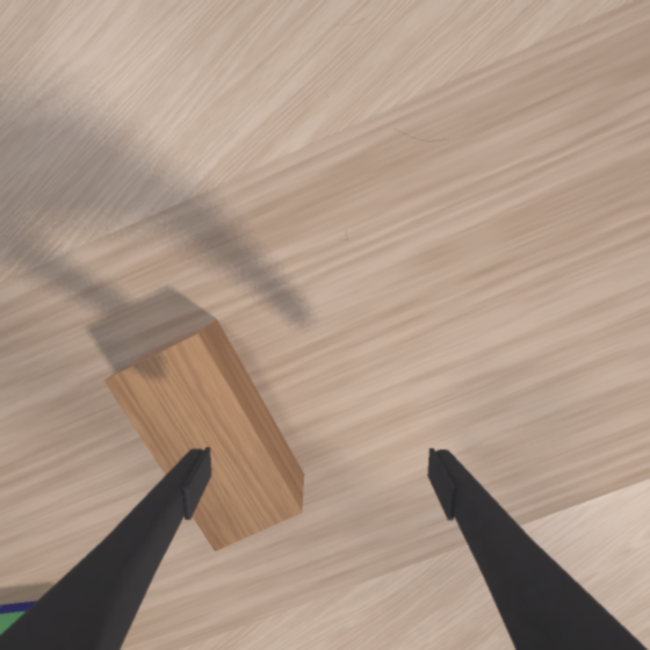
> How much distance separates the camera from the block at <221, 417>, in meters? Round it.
It's roughly 0.20 m from the lens.
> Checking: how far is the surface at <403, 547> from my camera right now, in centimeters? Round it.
About 26 cm from the camera.
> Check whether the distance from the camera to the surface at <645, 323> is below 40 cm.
yes
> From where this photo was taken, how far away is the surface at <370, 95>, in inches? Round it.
Approximately 8 in.
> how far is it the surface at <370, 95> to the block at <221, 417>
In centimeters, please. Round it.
I'd say 18 cm.
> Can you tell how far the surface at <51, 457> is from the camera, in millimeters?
That's 243 mm.
